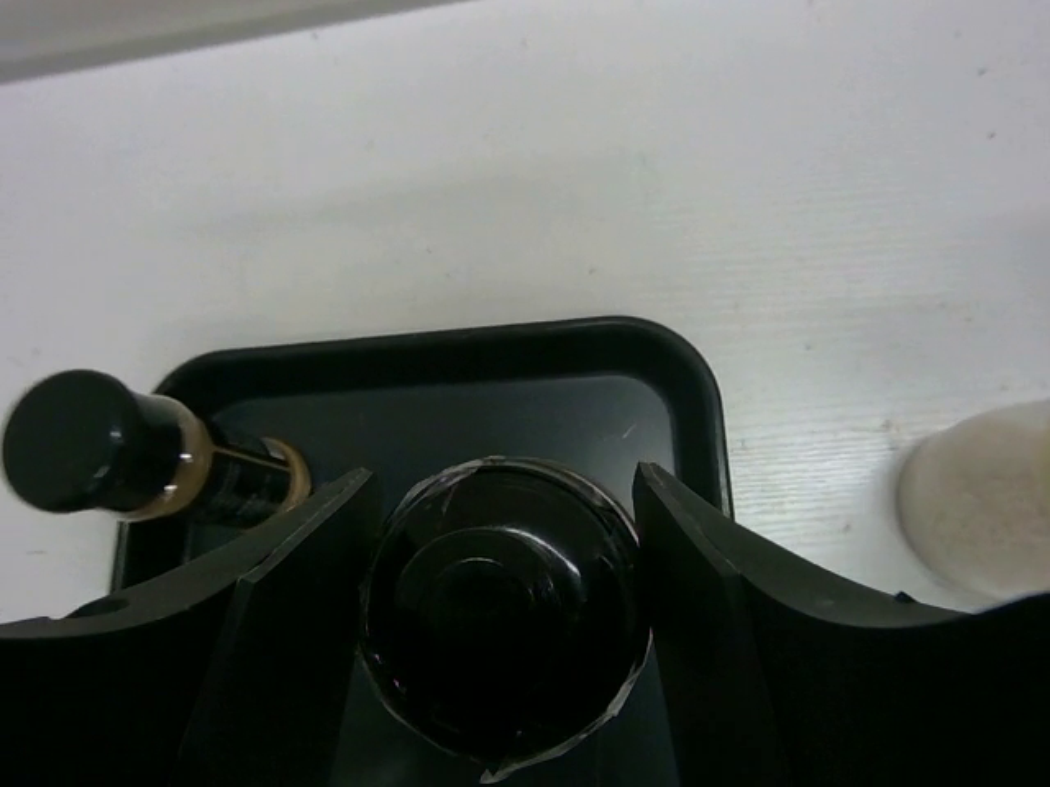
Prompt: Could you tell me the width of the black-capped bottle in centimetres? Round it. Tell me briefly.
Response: In reality, the black-capped bottle is 5 centimeters wide.

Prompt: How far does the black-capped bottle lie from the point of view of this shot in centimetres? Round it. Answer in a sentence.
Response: The range from the camera to the black-capped bottle is 10 centimeters.

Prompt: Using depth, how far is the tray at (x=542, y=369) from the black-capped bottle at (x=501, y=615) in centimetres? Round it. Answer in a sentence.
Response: A string stretched from the tray to the black-capped bottle would measure 17 centimeters.

